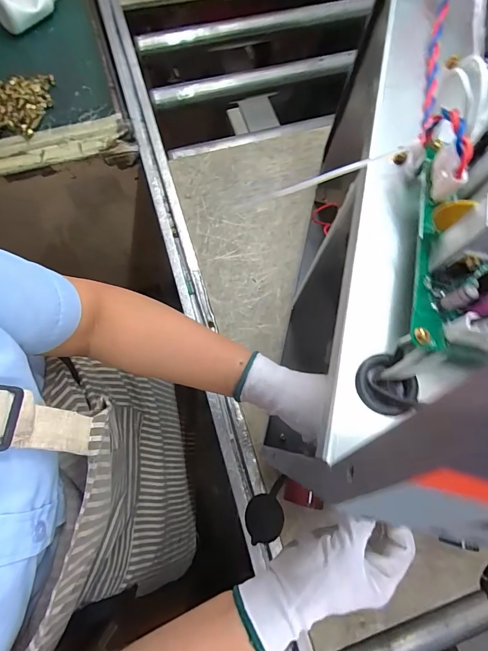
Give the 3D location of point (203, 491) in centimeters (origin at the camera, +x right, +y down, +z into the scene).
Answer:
(-12.9, 52.4, 117.5)

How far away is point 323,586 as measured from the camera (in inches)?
11.76

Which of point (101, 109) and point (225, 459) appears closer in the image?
point (225, 459)

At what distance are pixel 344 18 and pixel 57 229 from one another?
80.2cm

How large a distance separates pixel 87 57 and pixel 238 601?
0.872 meters

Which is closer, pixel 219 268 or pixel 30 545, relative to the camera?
pixel 30 545

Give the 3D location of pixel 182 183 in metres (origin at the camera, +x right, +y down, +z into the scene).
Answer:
(-0.102, -0.237, 0.586)

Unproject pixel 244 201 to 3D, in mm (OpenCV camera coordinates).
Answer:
(0, -203, 580)

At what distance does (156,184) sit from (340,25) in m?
0.649

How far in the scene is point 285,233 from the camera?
22.44 inches

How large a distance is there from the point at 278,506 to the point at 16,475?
225 millimetres

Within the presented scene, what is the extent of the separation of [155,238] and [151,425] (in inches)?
16.51

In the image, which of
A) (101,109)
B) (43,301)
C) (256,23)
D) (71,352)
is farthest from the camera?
(256,23)

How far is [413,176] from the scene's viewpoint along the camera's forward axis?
0.214 meters

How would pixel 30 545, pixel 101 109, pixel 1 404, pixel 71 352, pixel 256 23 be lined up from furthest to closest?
pixel 256 23 → pixel 101 109 → pixel 71 352 → pixel 30 545 → pixel 1 404

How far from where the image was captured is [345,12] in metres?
0.782

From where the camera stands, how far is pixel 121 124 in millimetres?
595

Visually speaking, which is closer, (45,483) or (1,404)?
(1,404)

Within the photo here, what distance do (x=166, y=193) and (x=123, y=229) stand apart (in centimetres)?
23.1

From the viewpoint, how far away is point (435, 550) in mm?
450

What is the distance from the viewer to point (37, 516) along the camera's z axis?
0.252 meters

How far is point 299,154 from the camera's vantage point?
612mm

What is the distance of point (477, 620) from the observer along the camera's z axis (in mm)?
448
